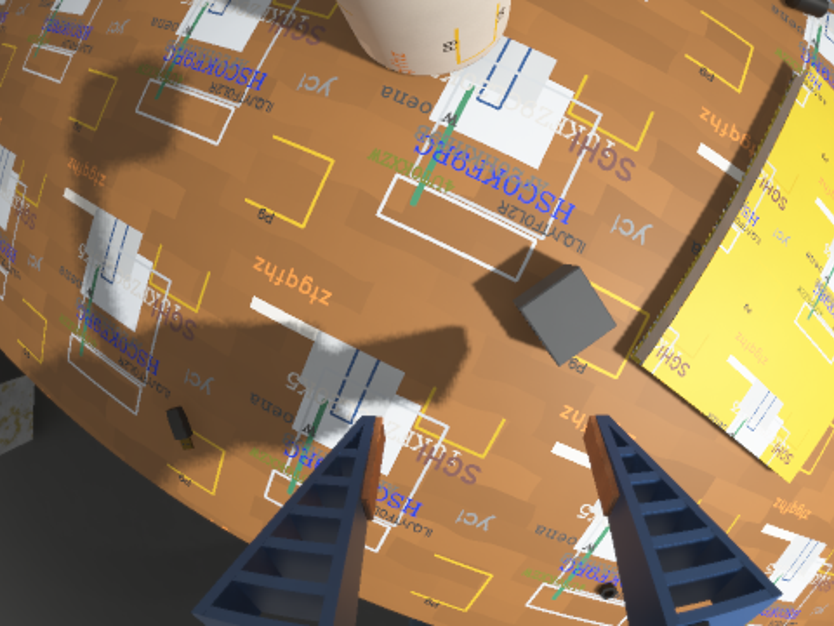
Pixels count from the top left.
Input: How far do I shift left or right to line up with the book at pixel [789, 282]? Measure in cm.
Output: It's 15.3 cm to the right.
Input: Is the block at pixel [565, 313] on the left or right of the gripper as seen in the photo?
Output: Should be right.
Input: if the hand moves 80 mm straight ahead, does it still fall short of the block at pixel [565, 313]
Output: no
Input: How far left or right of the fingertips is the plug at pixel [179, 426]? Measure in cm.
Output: It comes to 15.9 cm to the left.
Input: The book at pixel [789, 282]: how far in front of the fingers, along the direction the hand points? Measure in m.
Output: 0.062 m from the fingertips.
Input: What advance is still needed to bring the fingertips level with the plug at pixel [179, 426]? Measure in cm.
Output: Roughly 4.7 cm.
